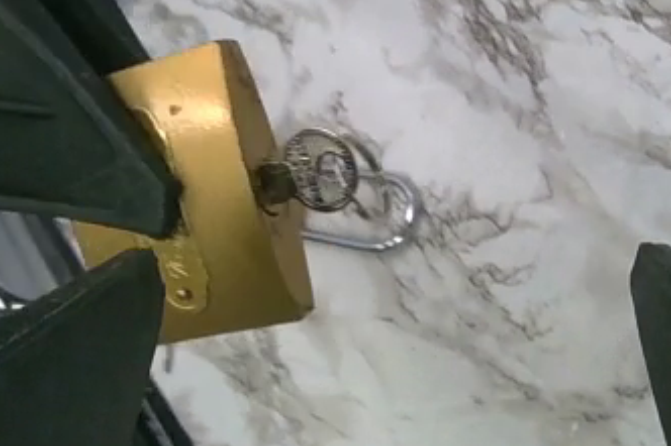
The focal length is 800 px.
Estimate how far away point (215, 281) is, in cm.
17.7
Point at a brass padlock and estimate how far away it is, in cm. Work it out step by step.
Location: (233, 265)
Edge pixels: (143, 65), (222, 332)
Size in the image = sqrt((222 - 143)**2 + (332 - 65)**2) = 278 px
Actual size ~ 6.3 cm
Distance = focal length * actual size / size in the image = 800 * 6.3 / 278 = 18.1 cm
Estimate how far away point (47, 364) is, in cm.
10.1
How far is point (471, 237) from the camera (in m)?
0.41
